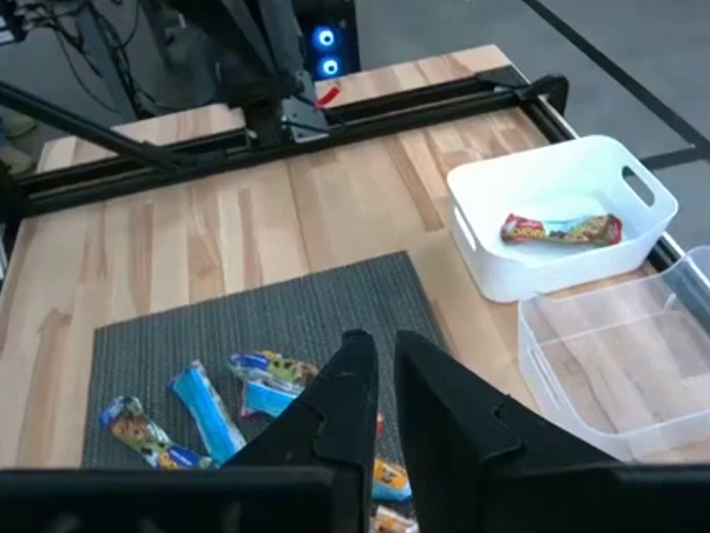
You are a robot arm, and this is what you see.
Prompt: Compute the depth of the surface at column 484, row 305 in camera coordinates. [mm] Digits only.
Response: 552

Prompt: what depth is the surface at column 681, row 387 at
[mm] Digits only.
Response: 472

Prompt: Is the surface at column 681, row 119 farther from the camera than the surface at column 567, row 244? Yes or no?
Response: Yes

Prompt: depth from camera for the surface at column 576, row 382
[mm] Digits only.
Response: 485

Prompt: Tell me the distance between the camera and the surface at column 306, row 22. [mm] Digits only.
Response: 1965

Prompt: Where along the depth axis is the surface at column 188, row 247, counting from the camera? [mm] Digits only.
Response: 653

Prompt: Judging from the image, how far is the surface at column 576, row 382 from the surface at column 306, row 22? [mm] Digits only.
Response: 1829

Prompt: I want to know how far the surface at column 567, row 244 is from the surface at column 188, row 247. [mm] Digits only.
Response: 441

